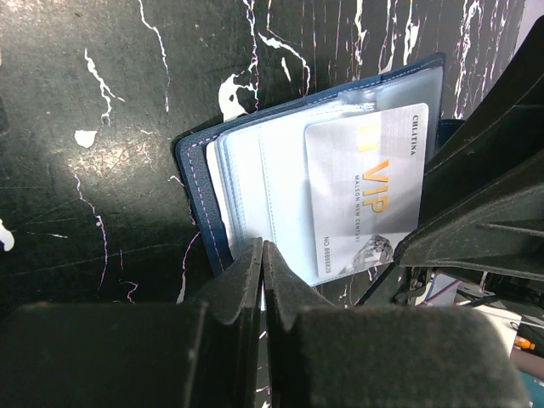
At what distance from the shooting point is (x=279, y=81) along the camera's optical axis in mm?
147

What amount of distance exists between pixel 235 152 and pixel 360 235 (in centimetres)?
7.3

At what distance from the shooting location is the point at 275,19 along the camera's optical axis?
13.6 centimetres

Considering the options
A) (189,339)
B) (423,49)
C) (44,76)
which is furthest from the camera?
(423,49)

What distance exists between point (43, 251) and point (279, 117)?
0.089 m

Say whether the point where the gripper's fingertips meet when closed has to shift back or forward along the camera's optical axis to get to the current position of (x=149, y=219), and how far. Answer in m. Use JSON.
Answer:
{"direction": "back", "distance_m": 0.032}

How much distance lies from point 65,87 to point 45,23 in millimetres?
15

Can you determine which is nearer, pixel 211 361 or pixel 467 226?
pixel 211 361

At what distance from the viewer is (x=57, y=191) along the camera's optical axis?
9.3 cm

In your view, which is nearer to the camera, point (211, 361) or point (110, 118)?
point (211, 361)

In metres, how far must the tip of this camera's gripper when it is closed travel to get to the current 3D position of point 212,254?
0.023

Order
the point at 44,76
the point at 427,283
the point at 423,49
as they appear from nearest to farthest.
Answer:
the point at 44,76 → the point at 423,49 → the point at 427,283

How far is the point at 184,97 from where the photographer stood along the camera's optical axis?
4.52 inches

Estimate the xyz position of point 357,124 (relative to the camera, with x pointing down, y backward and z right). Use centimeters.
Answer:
(-3.2, -13.1, 3.6)

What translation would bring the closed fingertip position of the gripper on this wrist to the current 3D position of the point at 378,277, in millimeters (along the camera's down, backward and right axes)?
(52, -181, 114)

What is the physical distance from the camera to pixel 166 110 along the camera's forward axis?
111 millimetres

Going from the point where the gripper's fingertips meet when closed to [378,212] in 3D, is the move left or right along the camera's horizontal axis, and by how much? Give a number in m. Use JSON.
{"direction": "right", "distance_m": 0.054}

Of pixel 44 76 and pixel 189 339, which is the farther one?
pixel 44 76

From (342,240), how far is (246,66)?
0.283 feet

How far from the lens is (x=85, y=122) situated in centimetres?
9.4

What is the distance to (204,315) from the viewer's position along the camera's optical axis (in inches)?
1.36

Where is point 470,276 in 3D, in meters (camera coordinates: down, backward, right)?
(0.085, -0.403, 0.250)

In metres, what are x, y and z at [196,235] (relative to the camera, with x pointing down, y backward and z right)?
(0.012, -0.135, -0.028)

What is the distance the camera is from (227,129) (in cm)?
12.2

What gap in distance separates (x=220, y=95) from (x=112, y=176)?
0.164 ft

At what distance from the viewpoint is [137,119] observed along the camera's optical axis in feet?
0.343
